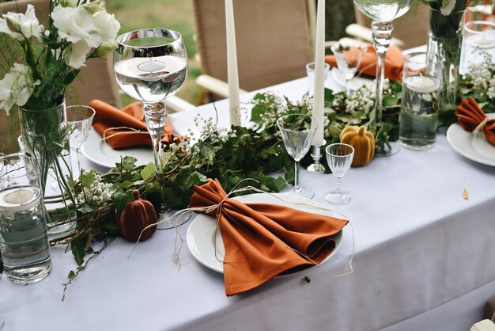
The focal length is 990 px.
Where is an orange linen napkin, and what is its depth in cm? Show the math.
Pixel: (265, 237)
Edges: (190, 206), (331, 250)
Size in pixels = sqrt((331 - 190)^2 + (250 - 206)^2) = 148 px
True size ≈ 24.7 cm
Depth = focal length * true size / size in pixels = 990 * 24.7 / 148 = 165.2 cm
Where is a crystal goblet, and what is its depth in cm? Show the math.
Pixel: (152, 82)
Edges: (147, 28), (169, 228)
Size in pixels = sqrt((169 - 147)^2 + (228 - 28)^2) = 201 px
True size ≈ 34.1 cm
Depth = focal length * true size / size in pixels = 990 * 34.1 / 201 = 168.0 cm
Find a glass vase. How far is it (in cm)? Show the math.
Pixel: (52, 164)
Edges: (43, 110), (63, 237)
Size in pixels = sqrt((63 - 43)^2 + (237 - 110)^2) = 129 px
True size ≈ 21.7 cm
Depth = focal length * true size / size in pixels = 990 * 21.7 / 129 = 166.5 cm
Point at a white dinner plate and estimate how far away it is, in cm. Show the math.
Pixel: (213, 236)
Edges: (187, 244), (341, 215)
Size in pixels = sqrt((341 - 187)^2 + (244 - 215)^2) = 157 px
True size ≈ 26.6 cm
Depth = focal length * true size / size in pixels = 990 * 26.6 / 157 = 167.7 cm
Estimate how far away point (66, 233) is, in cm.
173.0
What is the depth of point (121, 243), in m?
1.730
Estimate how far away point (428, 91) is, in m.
1.980
